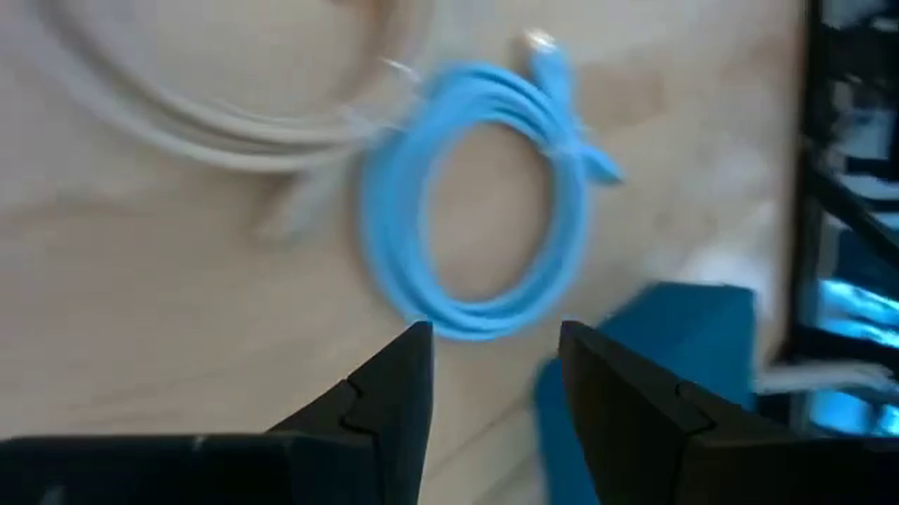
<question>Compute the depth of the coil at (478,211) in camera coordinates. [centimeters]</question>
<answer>25.4 centimetres</answer>
